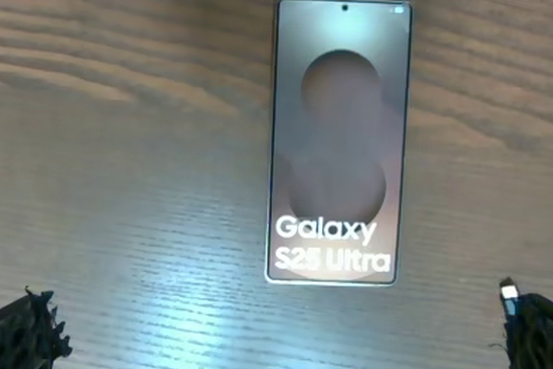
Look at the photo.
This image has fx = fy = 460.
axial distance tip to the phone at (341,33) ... 18.7 centimeters
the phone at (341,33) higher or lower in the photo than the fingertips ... Higher
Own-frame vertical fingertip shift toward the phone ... Up
